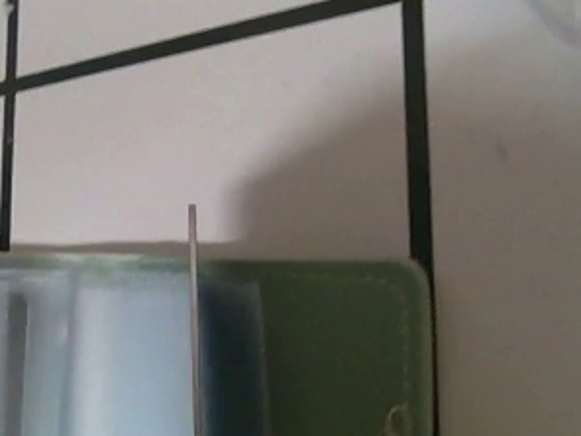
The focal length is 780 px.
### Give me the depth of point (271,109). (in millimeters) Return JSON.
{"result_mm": 147}

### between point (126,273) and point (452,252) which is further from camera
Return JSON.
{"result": "point (126,273)"}

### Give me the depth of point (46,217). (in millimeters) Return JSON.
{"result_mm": 171}

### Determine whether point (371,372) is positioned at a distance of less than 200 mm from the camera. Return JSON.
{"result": true}

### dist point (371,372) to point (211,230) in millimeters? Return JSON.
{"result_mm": 42}

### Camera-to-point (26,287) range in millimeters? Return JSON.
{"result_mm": 170}

